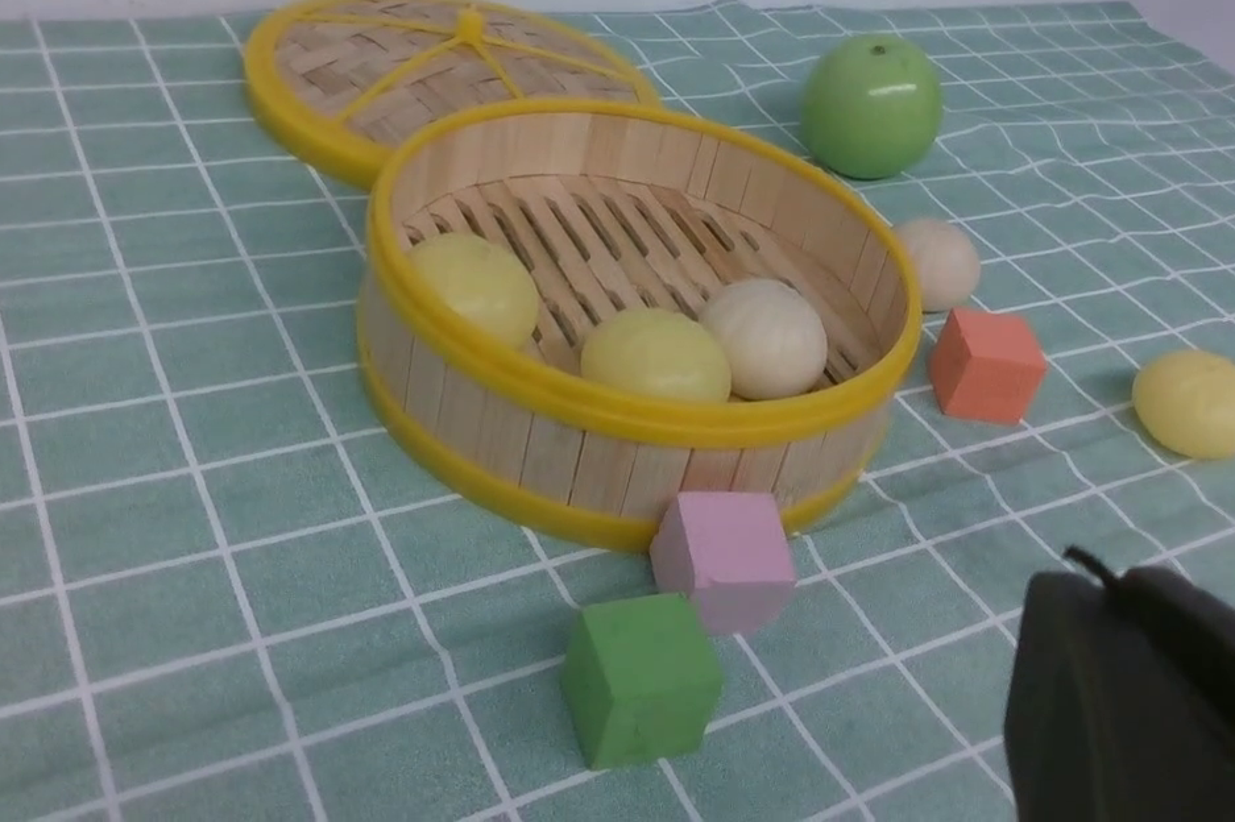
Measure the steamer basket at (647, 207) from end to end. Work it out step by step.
Real size ≈ 20.2 cm
Edges: (360, 295), (911, 361)
Size in pixels = √((911 - 360)² + (361 - 295)²) = 555 px
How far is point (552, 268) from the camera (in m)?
0.497
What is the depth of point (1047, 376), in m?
0.560
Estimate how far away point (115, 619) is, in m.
0.350
